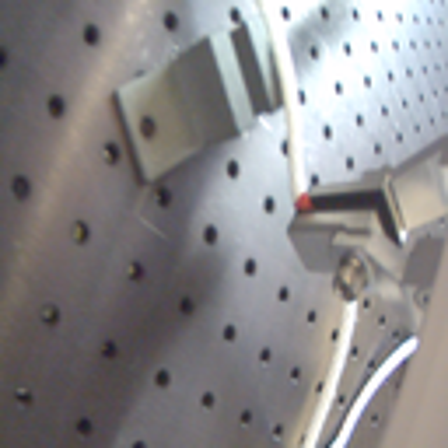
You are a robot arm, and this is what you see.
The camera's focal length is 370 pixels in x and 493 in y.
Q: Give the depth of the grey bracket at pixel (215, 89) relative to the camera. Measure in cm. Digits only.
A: 12.7
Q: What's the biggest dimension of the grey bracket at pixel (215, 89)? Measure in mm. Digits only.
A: 58
